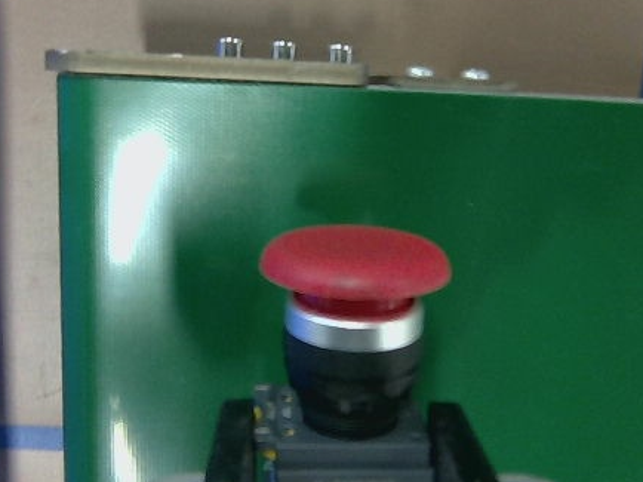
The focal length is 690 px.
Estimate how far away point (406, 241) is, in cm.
15.2
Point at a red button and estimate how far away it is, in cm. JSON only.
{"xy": [320, 261], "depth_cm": 14.1}
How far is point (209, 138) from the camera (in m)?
0.177
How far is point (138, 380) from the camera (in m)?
0.189
